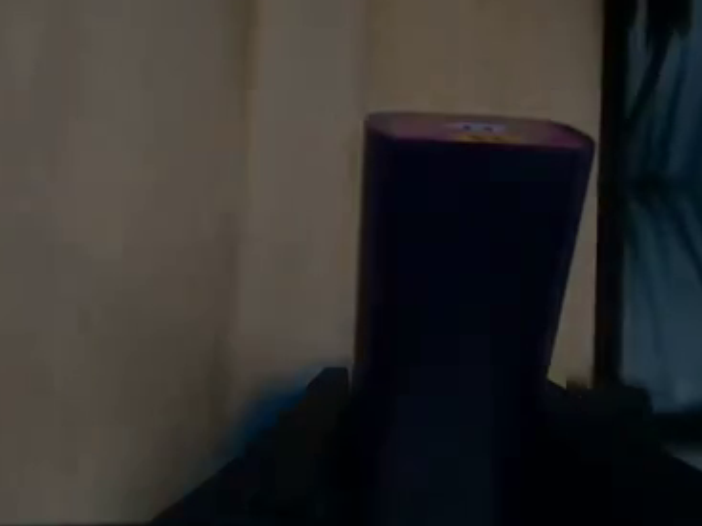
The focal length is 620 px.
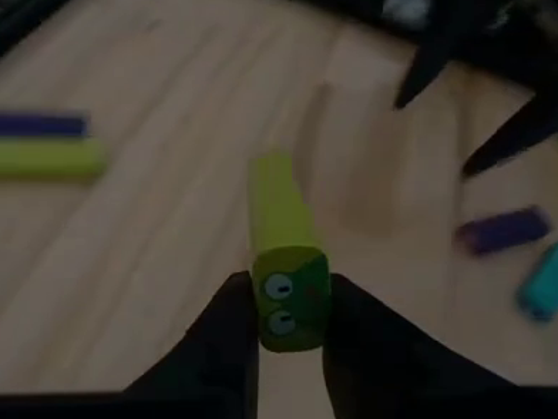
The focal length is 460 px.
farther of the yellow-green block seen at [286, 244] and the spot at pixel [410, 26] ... spot at pixel [410, 26]
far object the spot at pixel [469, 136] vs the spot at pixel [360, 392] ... spot at pixel [469, 136]
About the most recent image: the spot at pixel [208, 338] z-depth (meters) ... 0.07
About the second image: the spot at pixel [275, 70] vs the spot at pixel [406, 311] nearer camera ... spot at pixel [406, 311]
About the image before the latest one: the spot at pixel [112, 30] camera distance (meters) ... 0.23
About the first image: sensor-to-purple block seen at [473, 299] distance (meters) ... 0.08
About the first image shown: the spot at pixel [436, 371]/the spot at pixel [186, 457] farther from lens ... spot at pixel [186, 457]
